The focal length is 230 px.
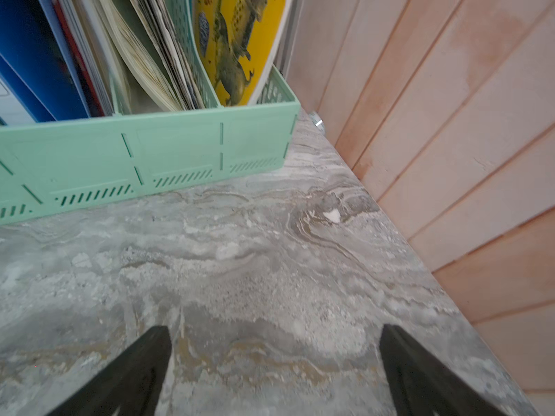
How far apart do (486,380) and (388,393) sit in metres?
0.104

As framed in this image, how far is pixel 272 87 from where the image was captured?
0.267 meters

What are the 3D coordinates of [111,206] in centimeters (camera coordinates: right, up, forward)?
(-16.7, 0.2, 23.4)

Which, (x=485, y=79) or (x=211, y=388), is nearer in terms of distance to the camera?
(x=211, y=388)

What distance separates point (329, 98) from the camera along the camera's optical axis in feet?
1.317

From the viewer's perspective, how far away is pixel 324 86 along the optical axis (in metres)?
0.403

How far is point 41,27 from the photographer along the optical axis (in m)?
0.166

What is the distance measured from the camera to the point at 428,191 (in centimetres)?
29.9

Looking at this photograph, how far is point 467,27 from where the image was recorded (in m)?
0.230

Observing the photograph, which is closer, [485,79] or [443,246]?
[485,79]

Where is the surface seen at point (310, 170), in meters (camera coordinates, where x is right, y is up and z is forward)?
(0.046, 0.048, 0.321)

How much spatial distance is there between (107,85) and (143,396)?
0.730 feet

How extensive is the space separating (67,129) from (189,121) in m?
0.084

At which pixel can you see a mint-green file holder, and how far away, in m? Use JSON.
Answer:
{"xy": [120, 158], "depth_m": 0.200}

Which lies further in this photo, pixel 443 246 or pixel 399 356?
pixel 443 246

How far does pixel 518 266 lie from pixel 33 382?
0.425 meters

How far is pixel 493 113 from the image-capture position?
0.229 metres

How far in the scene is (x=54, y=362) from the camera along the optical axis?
0.166m
